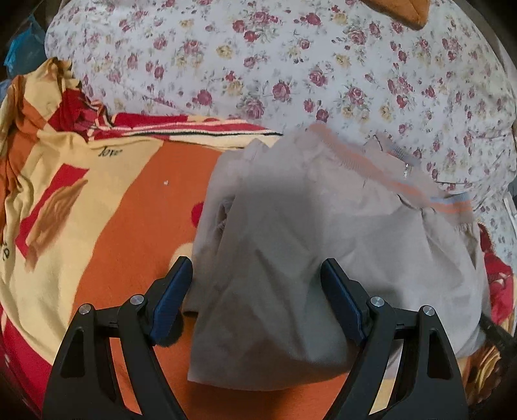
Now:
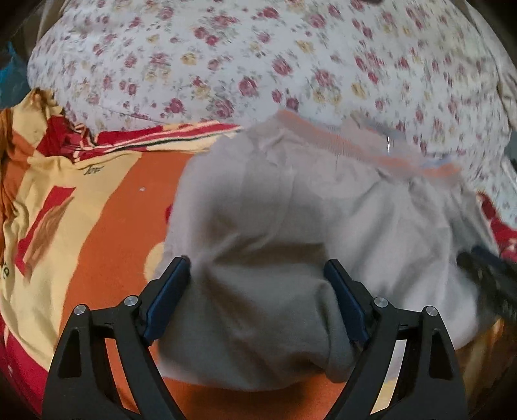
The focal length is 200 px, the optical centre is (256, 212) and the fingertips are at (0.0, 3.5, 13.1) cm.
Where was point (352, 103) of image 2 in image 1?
[377, 124]
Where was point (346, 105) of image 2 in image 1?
[371, 125]
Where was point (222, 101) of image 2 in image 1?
[253, 101]
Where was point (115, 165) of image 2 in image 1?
[134, 151]
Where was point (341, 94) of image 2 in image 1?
[369, 114]
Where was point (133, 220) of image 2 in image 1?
[155, 215]
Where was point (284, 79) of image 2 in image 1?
[318, 90]
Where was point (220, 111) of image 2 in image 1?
[250, 111]
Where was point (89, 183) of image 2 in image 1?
[105, 166]
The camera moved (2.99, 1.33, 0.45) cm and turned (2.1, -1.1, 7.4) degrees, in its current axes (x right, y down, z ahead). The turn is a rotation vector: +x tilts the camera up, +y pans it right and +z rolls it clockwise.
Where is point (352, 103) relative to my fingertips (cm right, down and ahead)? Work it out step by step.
Match in image 1: (377, 124)
Lens distortion: too large to triangulate
Depth ~ 24.2 cm
Right of the camera ~ 14.4 cm
Down from the camera ~ -16.3 cm
Offset = (right, down, depth) - fingertips = (14.4, -16.3, 24.2) - (0.0, 3.5, 13.1) = (14.4, -19.8, 11.1) cm
Between the fingers? no
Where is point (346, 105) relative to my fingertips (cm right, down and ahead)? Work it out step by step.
Match in image 1: (371, 125)
Lens distortion: too large to triangulate
Depth ~ 24.4 cm
Right of the camera ~ 13.3 cm
Down from the camera ~ -16.0 cm
Offset = (right, down, depth) - fingertips = (13.3, -16.0, 24.4) - (0.0, 3.5, 13.1) = (13.3, -19.5, 11.3) cm
Between the fingers? no
